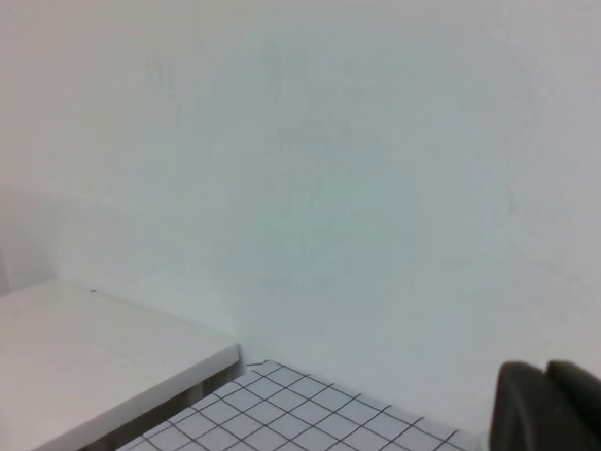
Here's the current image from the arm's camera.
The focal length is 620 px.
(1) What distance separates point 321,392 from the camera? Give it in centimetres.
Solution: 77.7
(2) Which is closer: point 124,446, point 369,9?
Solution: point 369,9
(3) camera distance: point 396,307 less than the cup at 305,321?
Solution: Not found
